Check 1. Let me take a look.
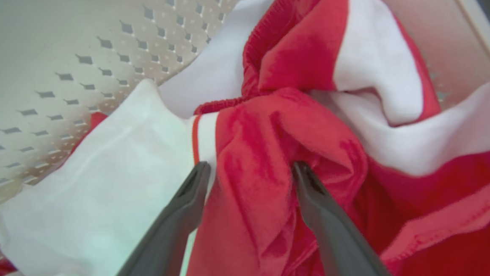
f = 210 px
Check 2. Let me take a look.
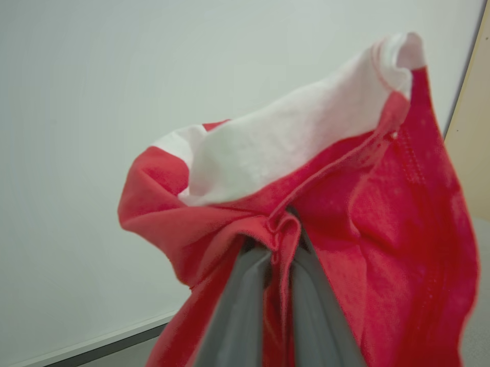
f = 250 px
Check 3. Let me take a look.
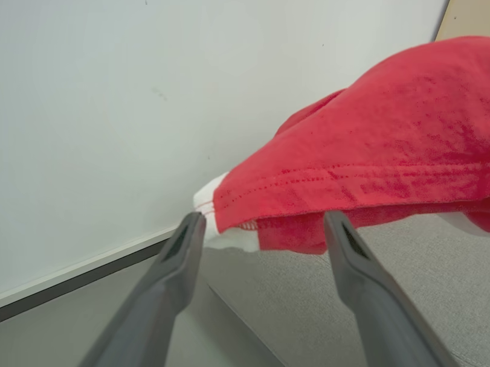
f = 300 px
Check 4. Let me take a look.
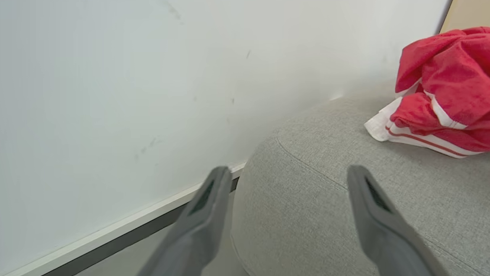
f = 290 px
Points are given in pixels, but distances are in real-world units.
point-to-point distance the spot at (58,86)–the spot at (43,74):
0.022 m
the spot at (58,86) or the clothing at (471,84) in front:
The clothing at (471,84)
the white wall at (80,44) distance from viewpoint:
0.395 m
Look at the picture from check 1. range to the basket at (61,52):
0.100 m
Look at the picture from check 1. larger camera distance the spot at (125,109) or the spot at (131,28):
The spot at (125,109)
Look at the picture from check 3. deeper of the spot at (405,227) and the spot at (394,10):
The spot at (394,10)
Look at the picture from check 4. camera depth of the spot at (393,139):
0.344 m
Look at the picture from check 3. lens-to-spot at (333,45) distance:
0.948 m
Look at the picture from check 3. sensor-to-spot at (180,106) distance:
0.686 m
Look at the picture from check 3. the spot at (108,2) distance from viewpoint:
0.510 m
